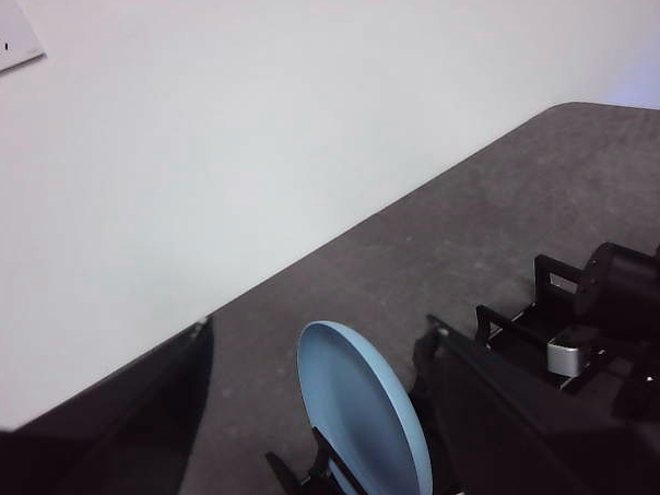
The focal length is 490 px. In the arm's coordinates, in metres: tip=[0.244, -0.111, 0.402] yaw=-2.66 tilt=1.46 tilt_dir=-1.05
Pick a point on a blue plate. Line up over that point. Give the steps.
Blue plate: at (360, 413)
Spot straight below the gripper: below the image
Error right in the image: about -0.055 m
Error up in the image: about 0.249 m
Image right, in the arm's axes = (cos(yaw), sin(yaw)) = (cos(-2.66), sin(-2.66)) = (-0.886, -0.463)
Image up, in the arm's axes = (-sin(yaw), cos(yaw)) = (0.463, -0.886)
Move = error right * image right + error up * image up = -0.055 * (-0.886, -0.463) + 0.249 * (0.463, -0.886) = (0.164, -0.195) m
Target = tip + move = (0.244, -0.111) + (0.164, -0.195) = (0.408, -0.306) m
Distance to move = sqrt(0.164^2 + (-0.195)^2) = 0.255 m
Already lined up (within 0.02 m)? 0.255 >= 0.02, so no
